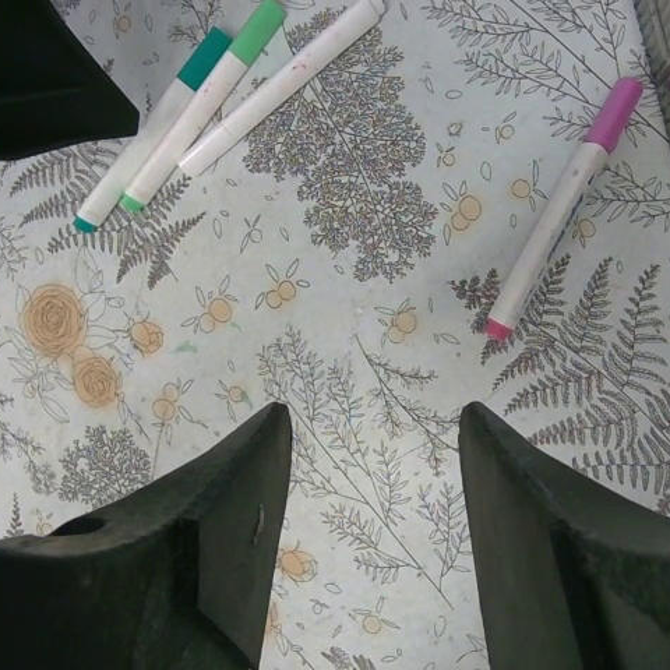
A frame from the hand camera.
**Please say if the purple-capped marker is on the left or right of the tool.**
Right

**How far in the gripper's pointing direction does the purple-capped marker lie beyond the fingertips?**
Around 12.3 cm

